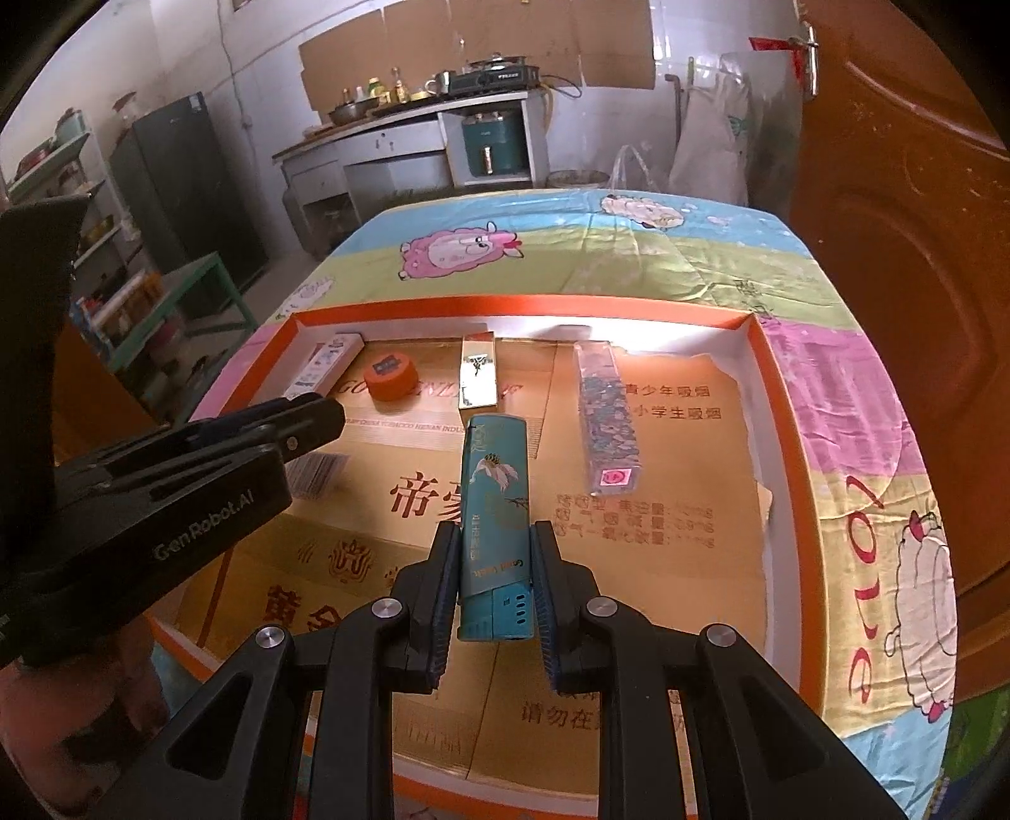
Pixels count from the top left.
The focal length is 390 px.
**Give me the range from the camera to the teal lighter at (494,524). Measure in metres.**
0.120m or so.

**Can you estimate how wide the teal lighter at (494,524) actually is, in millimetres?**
Just about 21mm.

